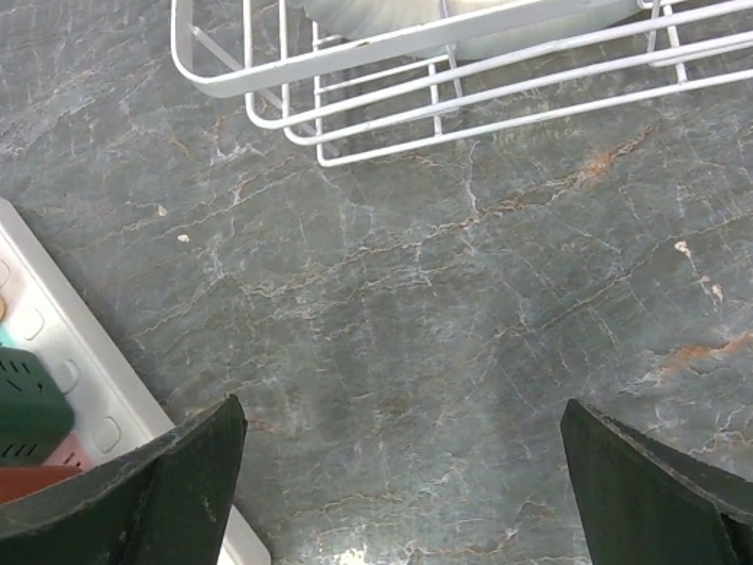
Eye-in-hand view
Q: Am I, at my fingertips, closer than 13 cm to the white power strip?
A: No
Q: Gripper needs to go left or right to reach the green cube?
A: Left
